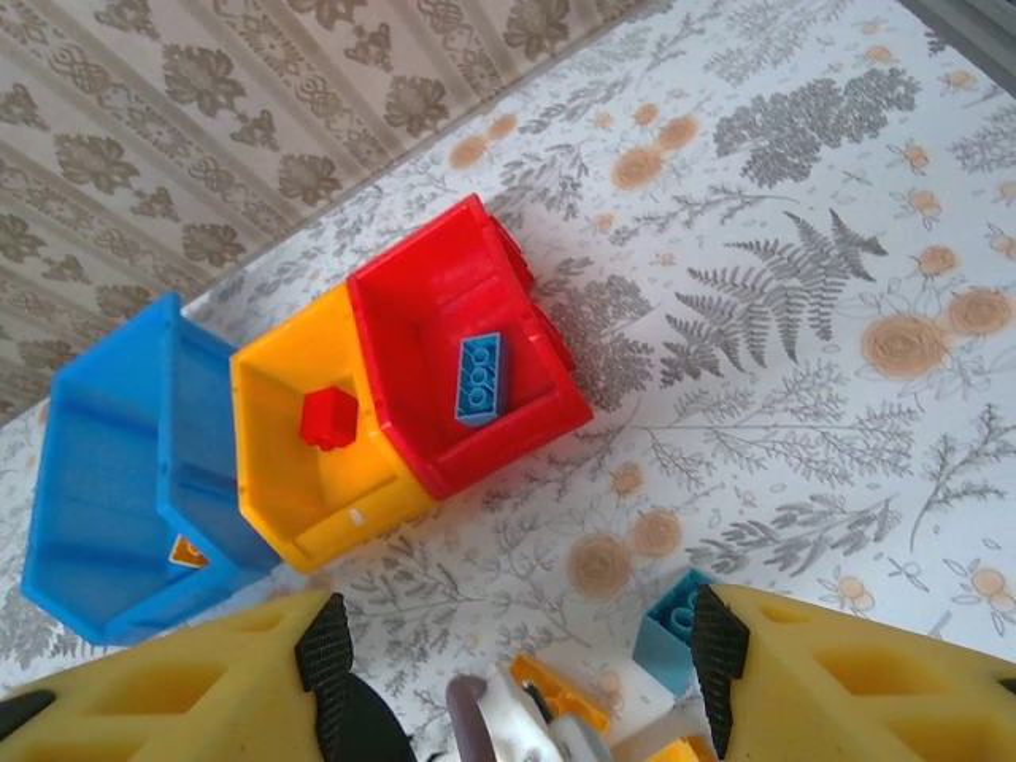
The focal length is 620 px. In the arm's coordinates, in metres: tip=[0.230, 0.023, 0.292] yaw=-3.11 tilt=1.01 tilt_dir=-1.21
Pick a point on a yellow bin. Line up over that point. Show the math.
Yellow bin: at (315, 504)
Spot straight below the gripper: (768, 677)
Error right in the image ≈ -0.308 m
Error up in the image ≈ 0.135 m
Image right, in the arm's axes = (cos(yaw), sin(yaw)) = (cos(-3.11), sin(-3.11)) = (-1.000, -0.032)
Image up, in the arm's axes = (-sin(yaw), cos(yaw)) = (0.032, -1.000)
Move = error right × image right + error up × image up = -0.308 × (-1.000, -0.032) + 0.135 × (0.032, -1.000) = (0.312, -0.125) m
Target = tip + move = (0.230, 0.023) + (0.312, -0.125) = (0.542, -0.102) m
Distance to move = √(0.312² + (-0.125)²) = 0.336 m
Lined up before moving (within 0.02 m)? 0.336 ≥ 0.02, so no
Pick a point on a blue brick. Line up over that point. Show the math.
Blue brick: at (481, 396)
Spot straight below the gripper: (768, 677)
Error right in the image ≈ -0.154 m
Error up in the image ≈ 0.188 m
Image right, in the arm's axes = (cos(yaw), sin(yaw)) = (cos(-3.11), sin(-3.11)) = (-1.000, -0.032)
Image up, in the arm's axes = (-sin(yaw), cos(yaw)) = (0.032, -1.000)
Move = error right × image right + error up × image up = -0.154 × (-1.000, -0.032) + 0.188 × (0.032, -1.000) = (0.160, -0.183) m
Target = tip + move = (0.230, 0.023) + (0.160, -0.183) = (0.390, -0.160) m
Distance to move = √(0.160² + (-0.183)²) = 0.243 m
Lined up before moving (within 0.02 m)? 0.243 ≥ 0.02, so no
